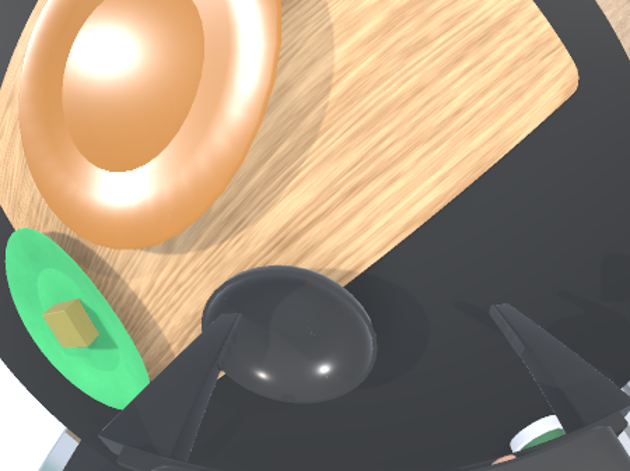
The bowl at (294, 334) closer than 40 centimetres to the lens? Yes
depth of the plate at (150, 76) Approx. 16.7 centimetres
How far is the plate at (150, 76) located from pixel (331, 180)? Approx. 15.1 centimetres
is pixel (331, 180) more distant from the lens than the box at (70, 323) No
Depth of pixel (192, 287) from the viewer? Approx. 23.0 centimetres
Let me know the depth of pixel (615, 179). Approx. 15.4 centimetres
